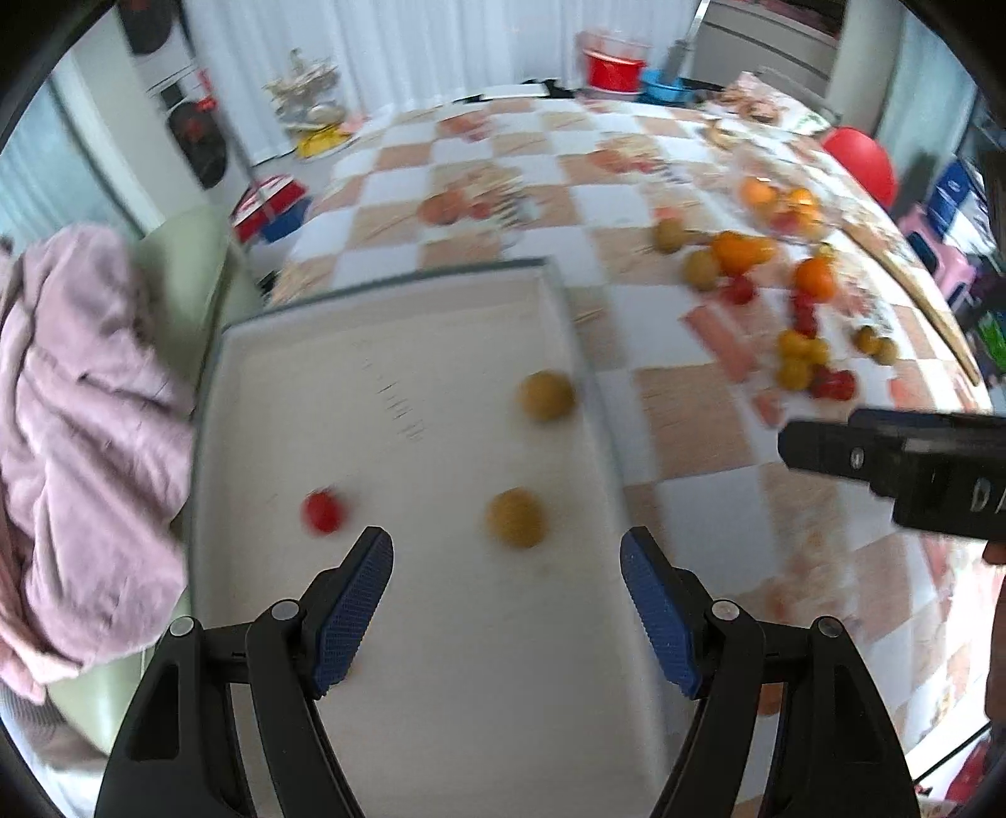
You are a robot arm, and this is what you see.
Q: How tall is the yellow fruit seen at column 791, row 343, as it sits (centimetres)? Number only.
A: 1.8
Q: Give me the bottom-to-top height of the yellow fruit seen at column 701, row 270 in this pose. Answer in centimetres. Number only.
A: 2.1
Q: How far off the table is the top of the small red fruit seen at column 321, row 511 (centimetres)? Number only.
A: 2.6
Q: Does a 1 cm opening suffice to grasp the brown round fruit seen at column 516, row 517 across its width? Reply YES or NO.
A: NO
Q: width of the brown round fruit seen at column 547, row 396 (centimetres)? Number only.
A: 2.6
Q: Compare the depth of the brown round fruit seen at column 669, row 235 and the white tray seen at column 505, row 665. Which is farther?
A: brown round fruit
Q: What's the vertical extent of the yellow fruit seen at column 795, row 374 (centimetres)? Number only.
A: 1.7
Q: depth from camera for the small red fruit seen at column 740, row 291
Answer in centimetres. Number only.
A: 21.5
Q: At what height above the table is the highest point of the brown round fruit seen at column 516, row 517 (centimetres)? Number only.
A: 2.5
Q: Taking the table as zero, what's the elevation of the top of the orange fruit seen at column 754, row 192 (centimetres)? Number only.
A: 3.3
